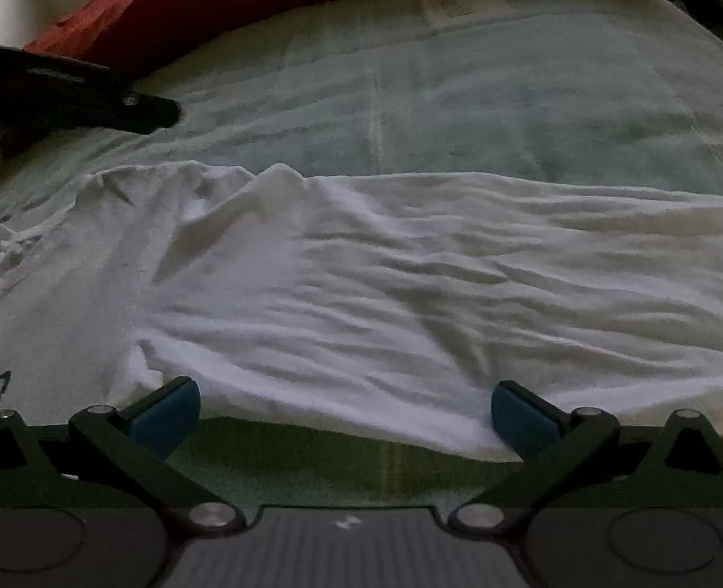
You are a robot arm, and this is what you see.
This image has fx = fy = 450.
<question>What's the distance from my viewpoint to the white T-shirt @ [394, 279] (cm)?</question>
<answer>18.0 centimeters</answer>
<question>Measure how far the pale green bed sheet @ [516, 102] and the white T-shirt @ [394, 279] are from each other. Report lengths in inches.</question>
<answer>5.4 inches</answer>
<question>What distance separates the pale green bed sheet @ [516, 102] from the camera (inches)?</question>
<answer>9.0 inches</answer>
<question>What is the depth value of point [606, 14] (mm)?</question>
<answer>274 millimeters</answer>
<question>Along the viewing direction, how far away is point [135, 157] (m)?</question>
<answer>0.325 meters</answer>
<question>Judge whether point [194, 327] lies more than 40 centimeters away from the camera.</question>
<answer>no</answer>
